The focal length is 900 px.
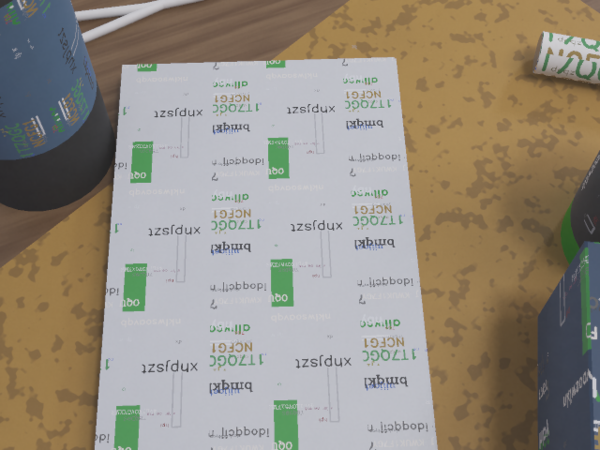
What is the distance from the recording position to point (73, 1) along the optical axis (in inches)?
16.56

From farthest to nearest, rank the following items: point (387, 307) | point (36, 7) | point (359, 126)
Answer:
point (359, 126)
point (387, 307)
point (36, 7)

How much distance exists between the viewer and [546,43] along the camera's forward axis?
38.6 cm

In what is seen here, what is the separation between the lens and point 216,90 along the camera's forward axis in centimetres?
38.1

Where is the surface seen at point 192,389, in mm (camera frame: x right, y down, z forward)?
(-38, 59, 320)

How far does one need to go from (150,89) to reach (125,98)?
11mm

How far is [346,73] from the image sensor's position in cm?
38.5

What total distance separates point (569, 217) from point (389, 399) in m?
0.104

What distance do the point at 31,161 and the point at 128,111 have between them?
5.5 cm

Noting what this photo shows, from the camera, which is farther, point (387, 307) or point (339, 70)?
point (339, 70)

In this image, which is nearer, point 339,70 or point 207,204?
point 207,204

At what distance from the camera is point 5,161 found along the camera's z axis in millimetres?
334

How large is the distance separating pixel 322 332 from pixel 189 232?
66mm

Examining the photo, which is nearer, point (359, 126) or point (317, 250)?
point (317, 250)

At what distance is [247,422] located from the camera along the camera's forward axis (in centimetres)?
31.5

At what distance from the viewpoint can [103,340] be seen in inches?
12.94

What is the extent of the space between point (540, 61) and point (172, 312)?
0.625 ft

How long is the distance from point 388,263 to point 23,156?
0.142m

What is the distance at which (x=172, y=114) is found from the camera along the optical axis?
1.232 feet

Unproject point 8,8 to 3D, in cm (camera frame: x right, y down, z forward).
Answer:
(-8.8, -6.5, 27.2)

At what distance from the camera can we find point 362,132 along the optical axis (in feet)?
1.218

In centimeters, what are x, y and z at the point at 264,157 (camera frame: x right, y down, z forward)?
(-1.4, -2.8, 36.6)

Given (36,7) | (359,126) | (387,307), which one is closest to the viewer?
(36,7)
